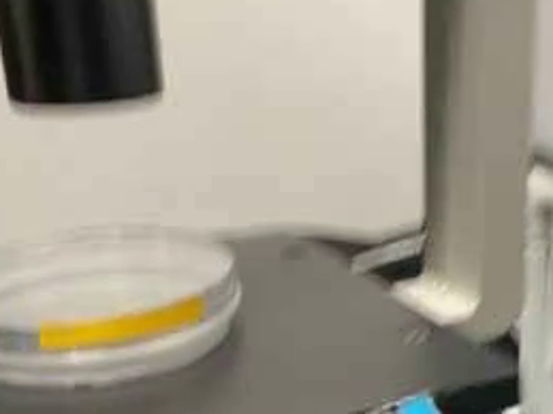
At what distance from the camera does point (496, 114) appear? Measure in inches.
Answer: Close to 12.7 inches.
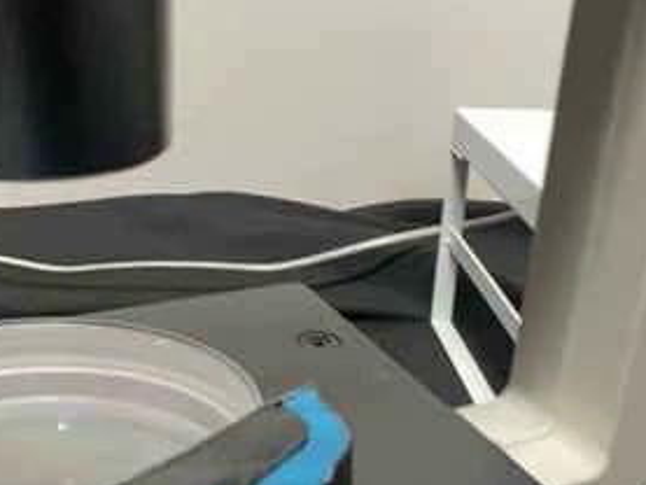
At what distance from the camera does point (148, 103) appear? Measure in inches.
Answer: Close to 6.5 inches.
